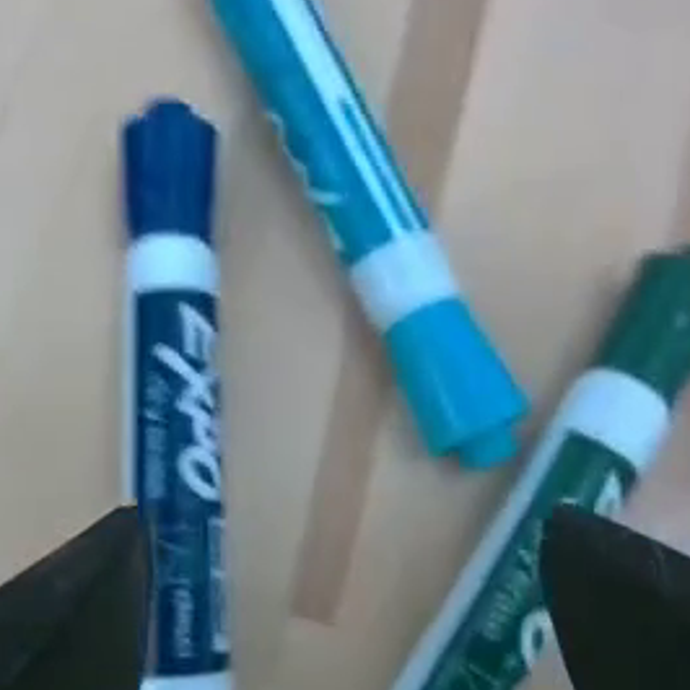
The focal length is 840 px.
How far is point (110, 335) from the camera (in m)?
0.16
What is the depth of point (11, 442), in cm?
15.7
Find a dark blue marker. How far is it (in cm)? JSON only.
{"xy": [164, 411], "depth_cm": 14.1}
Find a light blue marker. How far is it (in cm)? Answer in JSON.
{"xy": [354, 177], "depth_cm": 14.8}
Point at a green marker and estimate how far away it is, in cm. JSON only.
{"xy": [548, 540], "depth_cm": 10.3}
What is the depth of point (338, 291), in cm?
16.0
